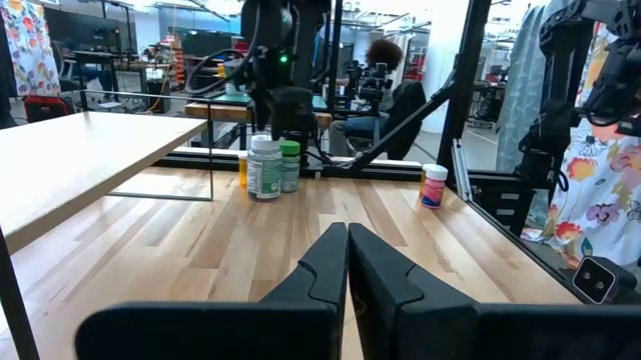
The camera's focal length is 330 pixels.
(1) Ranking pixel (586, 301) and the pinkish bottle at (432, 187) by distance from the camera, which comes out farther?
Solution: pinkish bottle at (432, 187)
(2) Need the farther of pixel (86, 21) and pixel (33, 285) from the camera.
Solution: pixel (86, 21)
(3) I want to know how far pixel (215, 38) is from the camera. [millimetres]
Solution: 3949
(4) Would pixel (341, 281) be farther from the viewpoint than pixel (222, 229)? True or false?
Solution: False
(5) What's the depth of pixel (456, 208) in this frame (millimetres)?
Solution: 667
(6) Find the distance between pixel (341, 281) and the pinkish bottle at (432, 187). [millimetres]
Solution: 633
